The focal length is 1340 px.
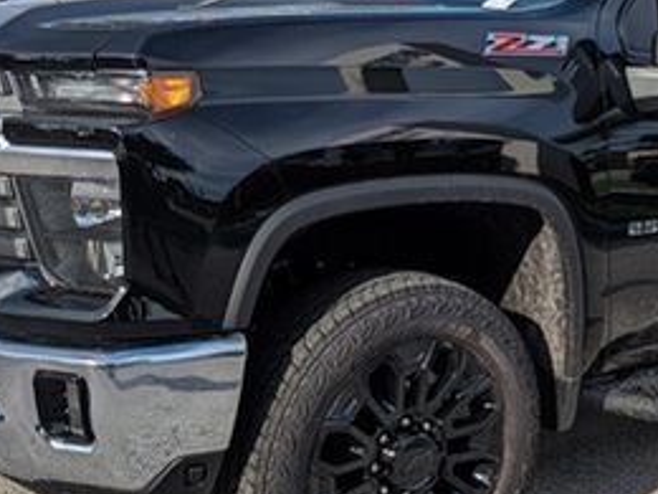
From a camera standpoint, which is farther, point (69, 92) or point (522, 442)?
point (522, 442)

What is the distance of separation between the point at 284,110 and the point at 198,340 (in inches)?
21.5

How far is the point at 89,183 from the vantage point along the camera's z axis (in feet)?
9.71

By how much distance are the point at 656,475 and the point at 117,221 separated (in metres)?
2.41

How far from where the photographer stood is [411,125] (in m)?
3.20

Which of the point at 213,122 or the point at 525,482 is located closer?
the point at 213,122

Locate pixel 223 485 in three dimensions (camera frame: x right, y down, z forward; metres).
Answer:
(-0.24, 0.56, 3.22)

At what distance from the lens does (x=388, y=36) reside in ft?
10.6

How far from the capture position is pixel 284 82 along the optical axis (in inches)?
121

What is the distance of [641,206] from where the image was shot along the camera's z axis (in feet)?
12.0

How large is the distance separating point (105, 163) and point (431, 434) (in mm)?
1082

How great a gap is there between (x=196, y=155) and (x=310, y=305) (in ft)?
1.69

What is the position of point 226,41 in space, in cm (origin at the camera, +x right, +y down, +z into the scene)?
(-22, -46, 302)

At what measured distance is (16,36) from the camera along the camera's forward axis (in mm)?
3025

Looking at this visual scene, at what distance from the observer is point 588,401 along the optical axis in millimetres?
3776

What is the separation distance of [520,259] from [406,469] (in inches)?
27.0

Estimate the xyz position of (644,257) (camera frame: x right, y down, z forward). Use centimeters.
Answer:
(89, 3, 371)

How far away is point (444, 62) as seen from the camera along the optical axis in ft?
10.8

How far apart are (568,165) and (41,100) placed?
133 centimetres

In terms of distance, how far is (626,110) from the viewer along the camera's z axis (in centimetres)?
360

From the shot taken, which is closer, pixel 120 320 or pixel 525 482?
pixel 120 320
